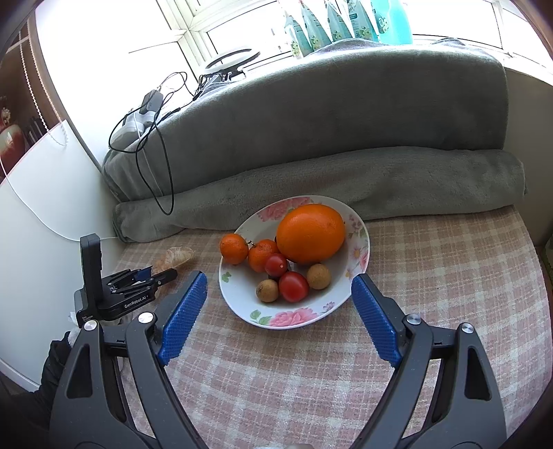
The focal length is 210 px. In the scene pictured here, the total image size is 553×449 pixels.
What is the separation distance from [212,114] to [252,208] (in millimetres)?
148

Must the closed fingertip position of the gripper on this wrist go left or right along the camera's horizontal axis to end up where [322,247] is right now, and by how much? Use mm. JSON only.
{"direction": "right", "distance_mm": 44}

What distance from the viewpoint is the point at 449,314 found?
5.60 inches

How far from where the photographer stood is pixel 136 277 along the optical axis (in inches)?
10.95

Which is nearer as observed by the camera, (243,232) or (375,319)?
(375,319)

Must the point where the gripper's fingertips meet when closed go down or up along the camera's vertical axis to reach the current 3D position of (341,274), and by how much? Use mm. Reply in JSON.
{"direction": "down", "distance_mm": 21}

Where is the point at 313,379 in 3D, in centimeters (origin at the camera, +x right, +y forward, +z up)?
(3.3, 15.7, -15.2)

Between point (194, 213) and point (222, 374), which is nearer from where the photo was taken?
point (222, 374)

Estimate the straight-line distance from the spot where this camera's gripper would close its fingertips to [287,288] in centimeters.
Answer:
8.4

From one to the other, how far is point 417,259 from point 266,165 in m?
0.237

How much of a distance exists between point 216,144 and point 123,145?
27.1 cm

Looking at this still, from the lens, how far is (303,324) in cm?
16.9

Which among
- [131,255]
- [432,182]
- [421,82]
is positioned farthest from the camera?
[131,255]

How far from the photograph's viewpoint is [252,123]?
0.260 m

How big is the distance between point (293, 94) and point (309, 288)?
219 millimetres

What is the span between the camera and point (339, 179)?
0.259 meters

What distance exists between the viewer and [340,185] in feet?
0.855

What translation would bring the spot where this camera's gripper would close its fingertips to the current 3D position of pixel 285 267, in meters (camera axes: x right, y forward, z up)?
(0.007, 0.087, -0.014)

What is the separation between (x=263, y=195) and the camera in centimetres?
29.9

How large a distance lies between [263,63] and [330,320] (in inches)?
39.77

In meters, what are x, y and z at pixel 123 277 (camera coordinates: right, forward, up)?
(-0.247, 0.266, -0.095)

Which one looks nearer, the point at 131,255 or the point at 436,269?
the point at 436,269

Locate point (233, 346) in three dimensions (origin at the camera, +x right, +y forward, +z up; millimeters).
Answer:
(-50, 208, -146)

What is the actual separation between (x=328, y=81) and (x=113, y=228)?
58.8 cm

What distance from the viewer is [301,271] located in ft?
0.789

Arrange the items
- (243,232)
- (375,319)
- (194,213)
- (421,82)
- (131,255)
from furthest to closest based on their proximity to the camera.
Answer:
1. (131,255)
2. (194,213)
3. (243,232)
4. (421,82)
5. (375,319)

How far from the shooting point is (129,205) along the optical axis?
443 millimetres
